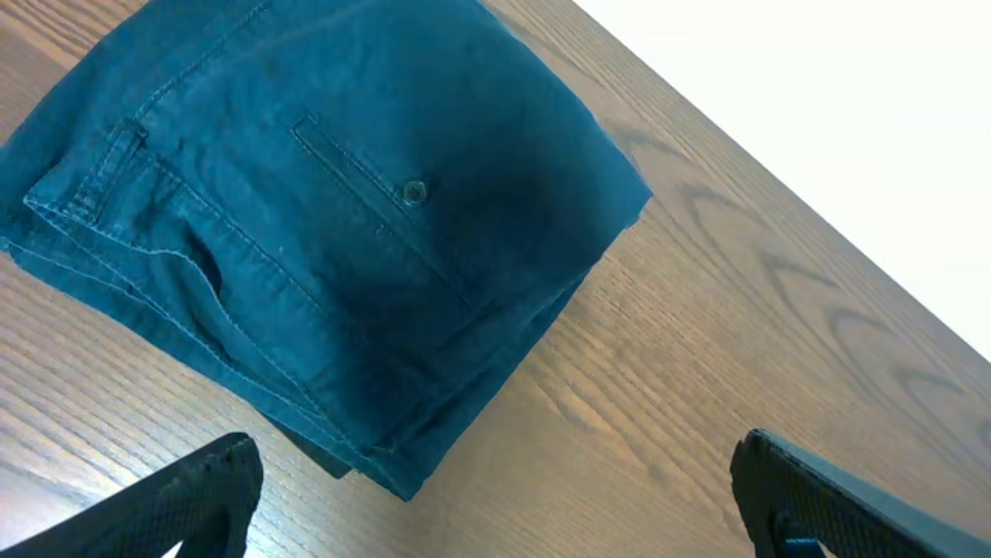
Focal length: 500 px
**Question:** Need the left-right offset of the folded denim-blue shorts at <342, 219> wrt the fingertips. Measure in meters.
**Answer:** 0.081 meters left, approximately.

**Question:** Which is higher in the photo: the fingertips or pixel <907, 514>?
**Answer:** The fingertips are higher in the photo.

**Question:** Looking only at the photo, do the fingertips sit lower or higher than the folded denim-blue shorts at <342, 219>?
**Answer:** The fingertips are lower in the photo.

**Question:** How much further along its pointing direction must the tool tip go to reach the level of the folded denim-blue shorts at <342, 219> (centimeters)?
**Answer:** 17.8 centimeters forward.

